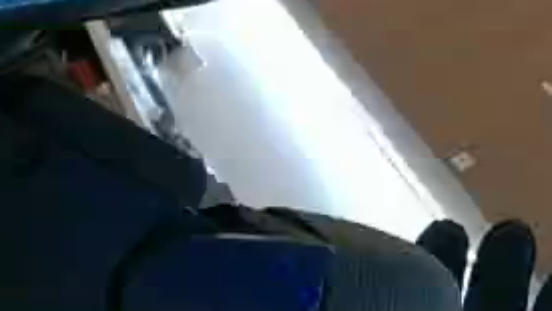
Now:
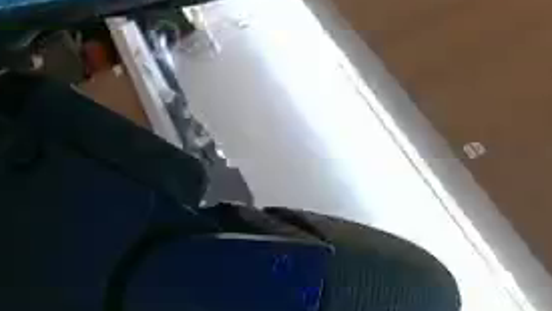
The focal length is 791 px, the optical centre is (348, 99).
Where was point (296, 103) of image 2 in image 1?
[283, 117]
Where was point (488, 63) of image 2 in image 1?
[475, 74]
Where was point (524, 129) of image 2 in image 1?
[513, 139]
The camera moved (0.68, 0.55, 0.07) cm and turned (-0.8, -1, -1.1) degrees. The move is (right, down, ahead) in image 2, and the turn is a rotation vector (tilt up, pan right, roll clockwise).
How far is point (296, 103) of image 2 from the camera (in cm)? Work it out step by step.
In image 1: (283, 117)
Lens distortion: small
Without the rotation = (283, 117) rotated by (0.8, 1, 1.1) degrees = (297, 105)
Shift in y = 105 - 103 = 2 px, too small to triangulate
Estimated depth ≈ 275.7 cm
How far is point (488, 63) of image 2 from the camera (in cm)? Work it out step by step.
In image 1: (475, 74)
Lens distortion: small
Without the rotation = (475, 74) rotated by (0.8, 1, 1.1) degrees = (490, 65)
Shift in x = 490 - 488 = 2 px, too small to triangulate
Estimated depth ≈ 230.7 cm
